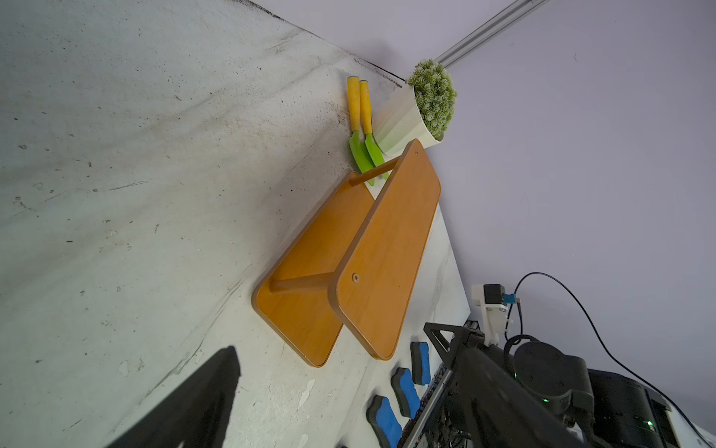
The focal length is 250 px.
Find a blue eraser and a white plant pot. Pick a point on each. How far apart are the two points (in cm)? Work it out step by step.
Blue eraser: at (418, 347), depth ≈ 50.2 cm
White plant pot: at (399, 126), depth ≈ 52.5 cm
Difference across the image ≈ 42.2 cm
Depth difference = 52.5 - 50.2 = 2.3 cm
Distance = √(difference across the image² + depth difference²) = √(42.2² + 2.3²) = 42.3 cm
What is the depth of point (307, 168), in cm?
40.9
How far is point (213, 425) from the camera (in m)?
0.080
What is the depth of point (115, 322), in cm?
21.0
